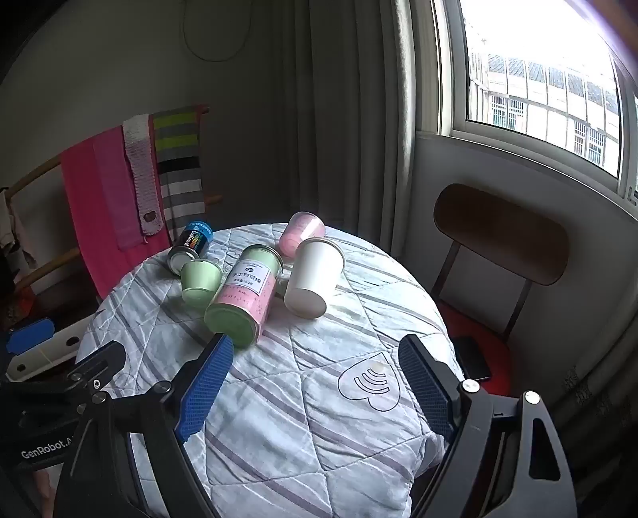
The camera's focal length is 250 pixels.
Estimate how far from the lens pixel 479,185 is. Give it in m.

0.598 m

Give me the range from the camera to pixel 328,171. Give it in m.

1.049 m

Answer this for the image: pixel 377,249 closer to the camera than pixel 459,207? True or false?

True

